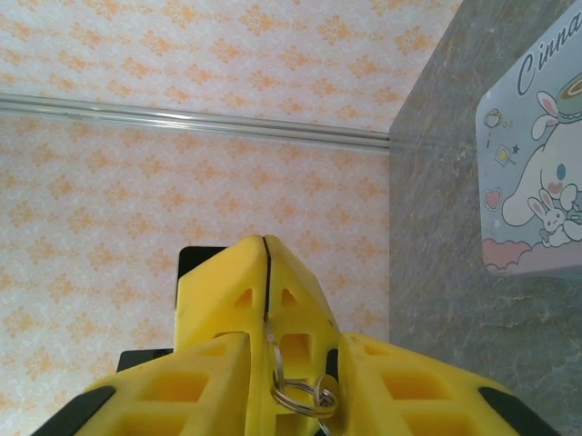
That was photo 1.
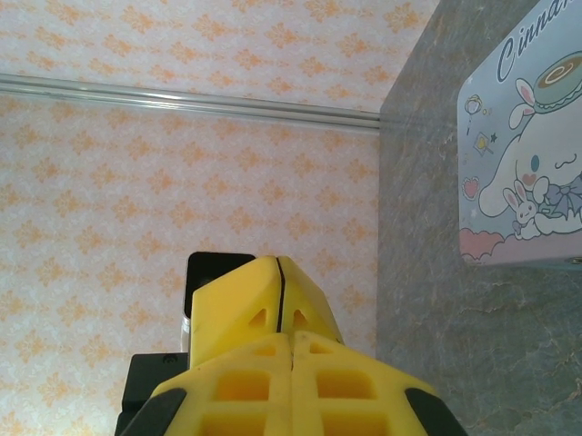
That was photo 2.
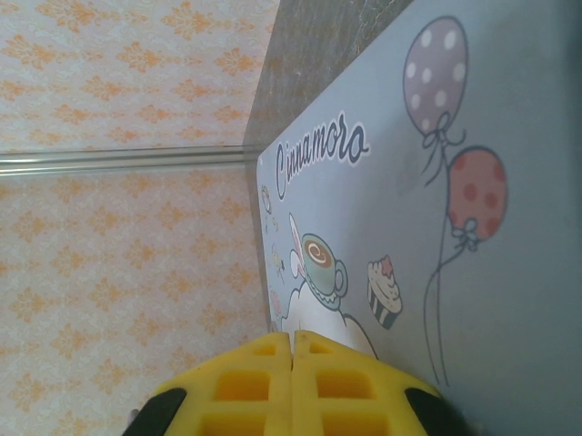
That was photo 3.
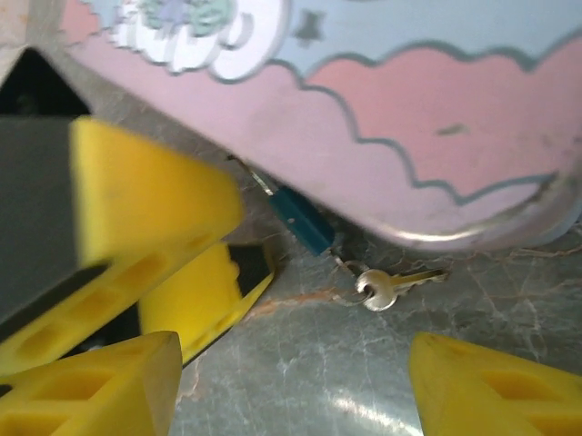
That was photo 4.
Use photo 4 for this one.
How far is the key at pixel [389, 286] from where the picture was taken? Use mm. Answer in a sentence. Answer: The key at pixel [389, 286] sits about 113 millimeters away.
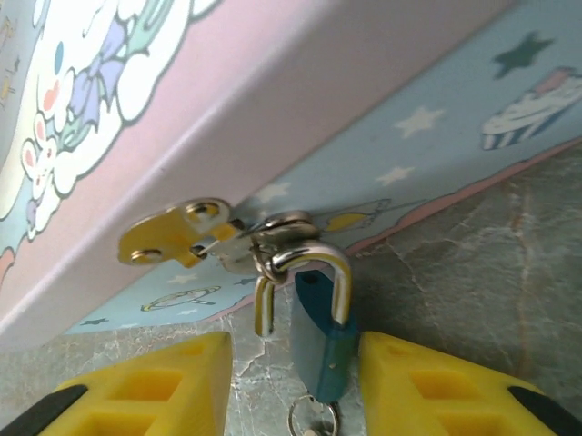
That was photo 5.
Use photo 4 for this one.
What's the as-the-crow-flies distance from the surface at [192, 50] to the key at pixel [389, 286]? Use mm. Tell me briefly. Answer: Around 86 millimeters, point to point.
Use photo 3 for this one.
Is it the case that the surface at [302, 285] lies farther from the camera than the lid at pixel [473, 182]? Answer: Yes.
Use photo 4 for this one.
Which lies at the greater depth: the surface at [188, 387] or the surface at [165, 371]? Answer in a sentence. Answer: The surface at [188, 387] is farther.
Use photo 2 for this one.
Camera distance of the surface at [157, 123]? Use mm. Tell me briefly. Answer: Depth: 802 millimeters.
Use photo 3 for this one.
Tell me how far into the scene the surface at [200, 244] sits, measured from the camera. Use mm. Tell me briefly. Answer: Maybe 718 millimeters.
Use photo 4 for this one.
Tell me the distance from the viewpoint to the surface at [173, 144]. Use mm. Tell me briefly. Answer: Depth: 217 millimeters.
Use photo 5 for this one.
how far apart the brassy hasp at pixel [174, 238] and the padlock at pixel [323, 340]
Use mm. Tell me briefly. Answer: roughly 47 millimeters
